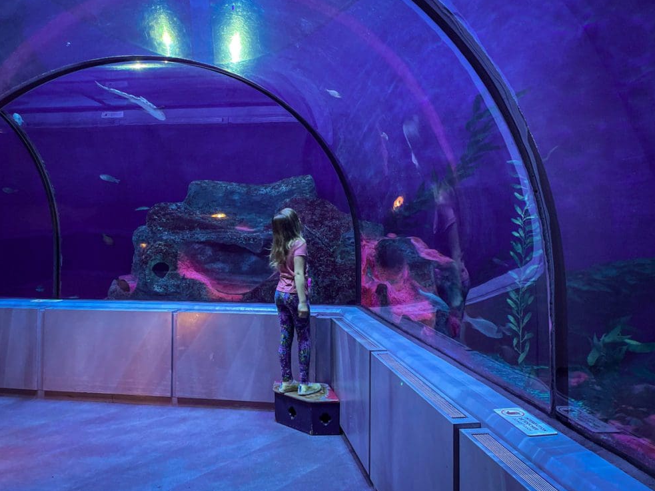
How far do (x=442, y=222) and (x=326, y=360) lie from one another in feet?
7.45

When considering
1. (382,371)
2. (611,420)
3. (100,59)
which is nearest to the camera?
(611,420)

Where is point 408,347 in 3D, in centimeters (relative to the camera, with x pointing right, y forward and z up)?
(59, 357, -74)

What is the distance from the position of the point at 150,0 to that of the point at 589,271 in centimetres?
426

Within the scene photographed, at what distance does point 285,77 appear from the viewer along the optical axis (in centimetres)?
558

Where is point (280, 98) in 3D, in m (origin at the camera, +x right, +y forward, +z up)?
(-0.58, 6.15, 1.83)

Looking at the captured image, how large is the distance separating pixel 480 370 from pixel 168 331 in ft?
12.6

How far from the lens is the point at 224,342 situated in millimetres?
5475

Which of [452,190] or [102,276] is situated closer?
[452,190]

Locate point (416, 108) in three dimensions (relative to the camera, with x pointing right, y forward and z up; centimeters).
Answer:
(67, 374, 104)

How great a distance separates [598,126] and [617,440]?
3.67ft

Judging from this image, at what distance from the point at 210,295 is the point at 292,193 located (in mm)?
1842

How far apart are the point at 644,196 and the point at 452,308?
1917 mm

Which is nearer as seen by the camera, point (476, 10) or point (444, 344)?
point (476, 10)

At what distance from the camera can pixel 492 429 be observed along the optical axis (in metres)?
2.02

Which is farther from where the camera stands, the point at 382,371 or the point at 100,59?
the point at 100,59

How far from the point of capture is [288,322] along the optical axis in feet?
16.0

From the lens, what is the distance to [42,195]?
7.55 meters

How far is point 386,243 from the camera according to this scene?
5175mm

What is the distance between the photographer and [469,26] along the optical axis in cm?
253

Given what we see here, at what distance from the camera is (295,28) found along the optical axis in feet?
14.8

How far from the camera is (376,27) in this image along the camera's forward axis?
3.75m

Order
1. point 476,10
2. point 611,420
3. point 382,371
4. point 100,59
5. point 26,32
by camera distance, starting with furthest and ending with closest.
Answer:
1. point 100,59
2. point 26,32
3. point 382,371
4. point 476,10
5. point 611,420
